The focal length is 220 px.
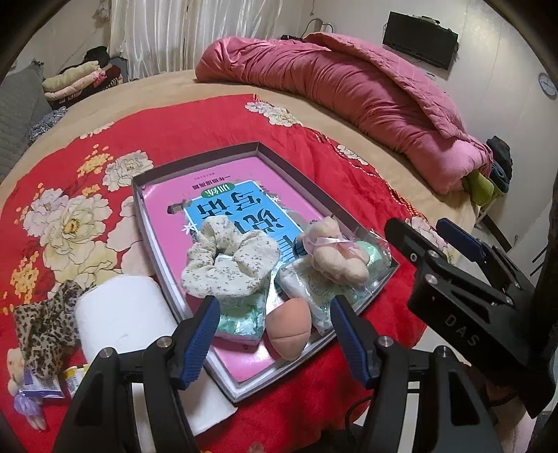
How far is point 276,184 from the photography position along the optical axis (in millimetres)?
321

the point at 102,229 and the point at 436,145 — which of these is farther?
the point at 436,145

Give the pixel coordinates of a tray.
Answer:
(341, 217)

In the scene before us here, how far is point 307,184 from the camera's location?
0.982 feet

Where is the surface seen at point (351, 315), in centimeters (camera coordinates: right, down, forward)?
(3.6, 3.5, 9.5)

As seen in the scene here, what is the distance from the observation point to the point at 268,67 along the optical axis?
0.69 meters

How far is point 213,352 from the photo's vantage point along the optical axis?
164 mm

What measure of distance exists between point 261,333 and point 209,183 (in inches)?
8.97

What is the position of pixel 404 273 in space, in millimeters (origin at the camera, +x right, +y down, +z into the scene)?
(176, 41, 255)

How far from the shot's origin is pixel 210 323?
103 millimetres

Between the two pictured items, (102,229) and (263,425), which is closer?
(263,425)

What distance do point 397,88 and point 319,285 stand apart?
2.052ft

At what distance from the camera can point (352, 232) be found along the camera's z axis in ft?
0.87

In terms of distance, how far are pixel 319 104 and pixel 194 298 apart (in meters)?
0.82

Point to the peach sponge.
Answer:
(288, 328)

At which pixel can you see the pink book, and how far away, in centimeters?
(223, 206), 27.5 centimeters

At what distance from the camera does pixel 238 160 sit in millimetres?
343

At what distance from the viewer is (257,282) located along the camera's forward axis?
160 millimetres

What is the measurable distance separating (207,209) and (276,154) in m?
0.15

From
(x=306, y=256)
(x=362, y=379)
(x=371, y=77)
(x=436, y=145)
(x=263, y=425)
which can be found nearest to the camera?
(x=362, y=379)
